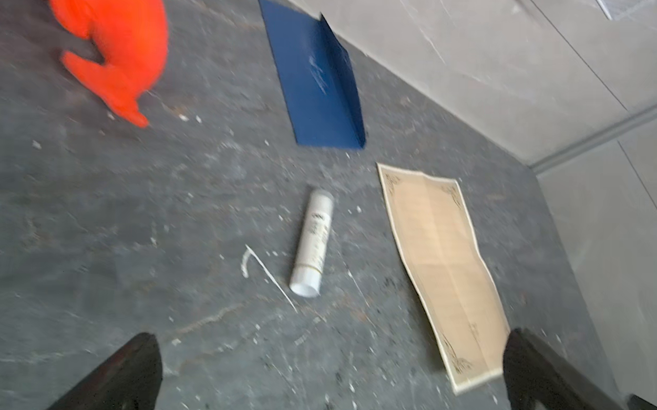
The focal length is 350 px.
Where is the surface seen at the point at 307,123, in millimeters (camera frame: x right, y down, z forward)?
(-25, -96, 424)

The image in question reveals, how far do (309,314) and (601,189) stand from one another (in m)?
0.826

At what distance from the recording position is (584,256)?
0.823m

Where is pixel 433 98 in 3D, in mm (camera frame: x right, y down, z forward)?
(220, -212, 714)

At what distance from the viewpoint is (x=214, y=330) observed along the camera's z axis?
27.9cm

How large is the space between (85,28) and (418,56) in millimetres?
529

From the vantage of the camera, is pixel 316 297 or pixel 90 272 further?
pixel 316 297

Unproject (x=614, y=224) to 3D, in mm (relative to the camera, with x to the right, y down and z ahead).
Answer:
(636, 37, 788)

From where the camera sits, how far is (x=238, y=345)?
0.938ft

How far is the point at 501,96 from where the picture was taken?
0.718m

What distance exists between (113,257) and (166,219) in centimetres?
4.4

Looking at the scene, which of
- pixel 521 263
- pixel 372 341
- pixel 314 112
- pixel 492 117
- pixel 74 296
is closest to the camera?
pixel 74 296

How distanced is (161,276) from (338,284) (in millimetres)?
167

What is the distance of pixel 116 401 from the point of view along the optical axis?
8.3cm

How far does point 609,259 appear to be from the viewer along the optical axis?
2.570 ft

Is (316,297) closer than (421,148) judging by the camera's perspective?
Yes

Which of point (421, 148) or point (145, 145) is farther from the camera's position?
point (421, 148)

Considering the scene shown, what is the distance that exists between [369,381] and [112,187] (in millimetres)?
270

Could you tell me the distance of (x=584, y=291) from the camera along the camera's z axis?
31.93 inches

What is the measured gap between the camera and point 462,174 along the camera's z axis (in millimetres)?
634

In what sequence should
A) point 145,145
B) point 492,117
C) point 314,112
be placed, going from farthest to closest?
1. point 492,117
2. point 314,112
3. point 145,145

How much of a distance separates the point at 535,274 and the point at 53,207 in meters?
0.712

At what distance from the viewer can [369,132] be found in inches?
19.74
